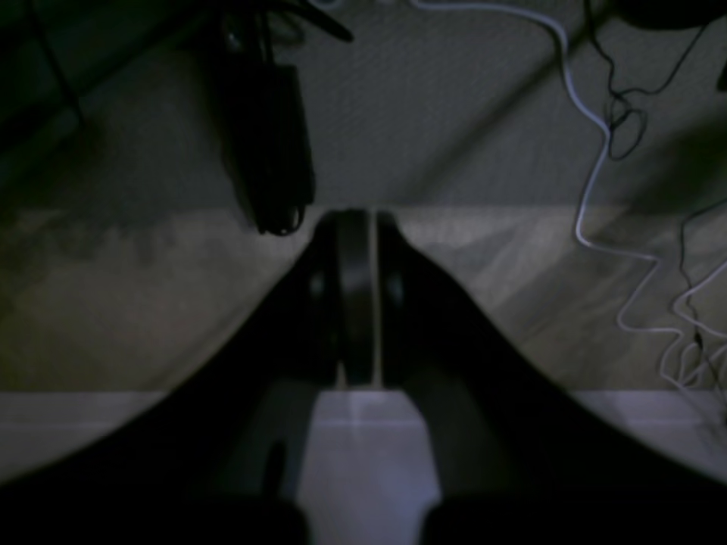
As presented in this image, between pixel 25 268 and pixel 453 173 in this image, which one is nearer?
pixel 453 173

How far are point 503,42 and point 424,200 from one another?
0.27m

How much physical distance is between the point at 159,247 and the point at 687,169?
0.96 metres

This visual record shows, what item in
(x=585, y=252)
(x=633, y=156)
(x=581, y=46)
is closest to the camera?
(x=581, y=46)

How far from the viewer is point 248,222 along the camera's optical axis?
2.488 ft

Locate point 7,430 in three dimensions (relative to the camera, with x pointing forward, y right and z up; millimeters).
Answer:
(1077, -923, -410)

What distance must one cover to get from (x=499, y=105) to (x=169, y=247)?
0.63 meters

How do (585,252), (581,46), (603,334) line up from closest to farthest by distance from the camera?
(581,46)
(585,252)
(603,334)

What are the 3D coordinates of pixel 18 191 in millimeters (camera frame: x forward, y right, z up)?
(707, -584, 138)

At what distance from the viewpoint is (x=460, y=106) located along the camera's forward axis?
618 mm

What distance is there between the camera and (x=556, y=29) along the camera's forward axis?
1.811ft

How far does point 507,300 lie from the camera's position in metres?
0.90

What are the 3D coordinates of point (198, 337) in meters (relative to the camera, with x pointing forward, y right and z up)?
(0.965, -0.381, -0.152)

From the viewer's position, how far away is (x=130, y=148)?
66.0 centimetres

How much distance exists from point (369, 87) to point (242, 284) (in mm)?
470

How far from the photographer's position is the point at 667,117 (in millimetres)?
639

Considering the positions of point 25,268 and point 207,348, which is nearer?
point 25,268

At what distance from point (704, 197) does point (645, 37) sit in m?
0.35

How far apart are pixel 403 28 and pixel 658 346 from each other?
0.97 meters

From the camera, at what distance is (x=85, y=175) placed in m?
0.69

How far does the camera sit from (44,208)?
28.77 inches

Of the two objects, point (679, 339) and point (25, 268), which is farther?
point (679, 339)

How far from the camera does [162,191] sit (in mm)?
712
